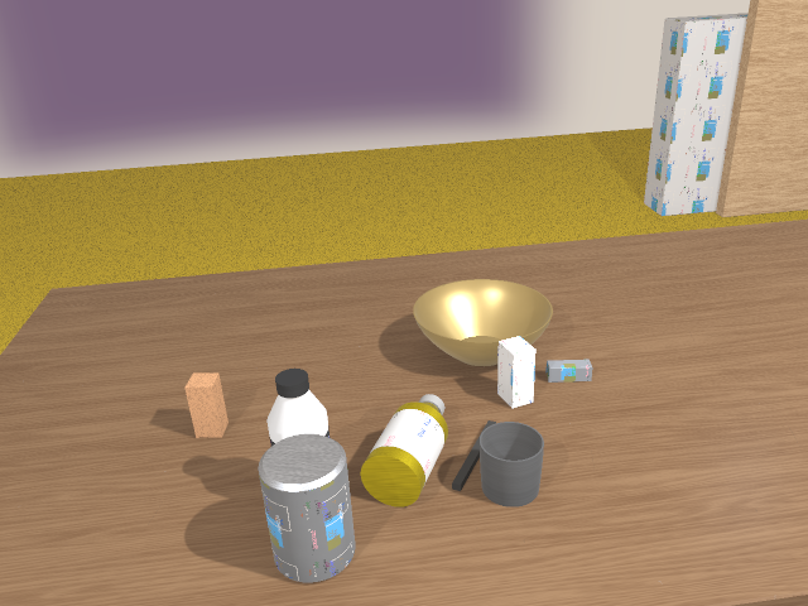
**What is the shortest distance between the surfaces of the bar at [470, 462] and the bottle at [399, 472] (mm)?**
24

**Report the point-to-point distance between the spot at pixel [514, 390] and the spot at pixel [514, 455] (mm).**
109

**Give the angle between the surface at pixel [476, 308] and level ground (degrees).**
48

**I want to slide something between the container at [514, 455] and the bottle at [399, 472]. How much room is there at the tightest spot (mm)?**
43

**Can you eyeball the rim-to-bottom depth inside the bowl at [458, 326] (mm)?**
63

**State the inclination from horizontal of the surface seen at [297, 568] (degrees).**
90

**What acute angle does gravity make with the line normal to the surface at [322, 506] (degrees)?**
90

